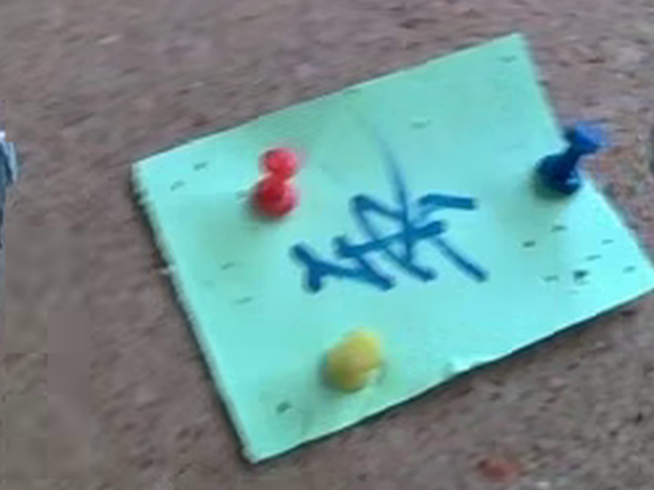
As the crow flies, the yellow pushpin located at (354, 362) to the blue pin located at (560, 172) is 2.0 inches.
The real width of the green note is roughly 2.5 inches.
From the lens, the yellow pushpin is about 6.2 inches away.
